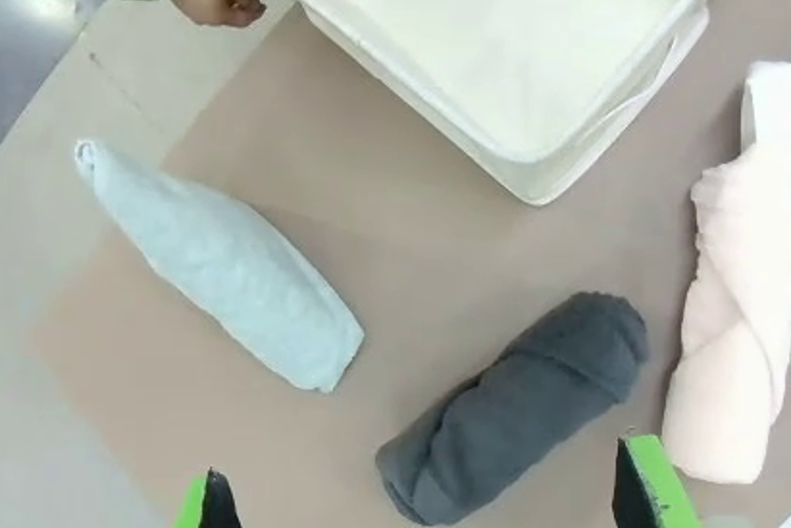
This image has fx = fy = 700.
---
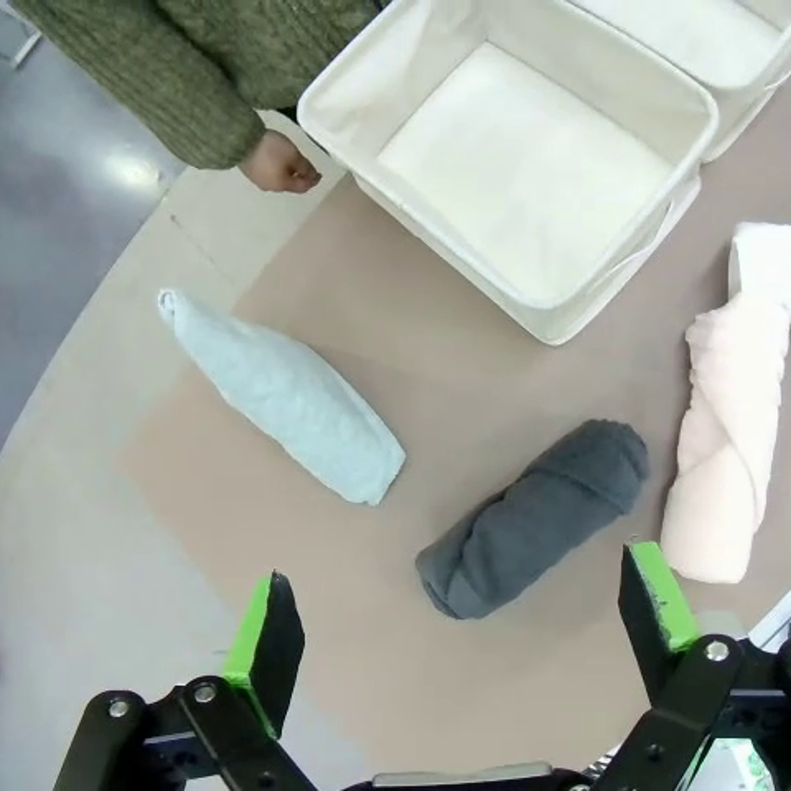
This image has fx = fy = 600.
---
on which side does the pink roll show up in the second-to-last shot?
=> right
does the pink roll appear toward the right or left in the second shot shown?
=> right
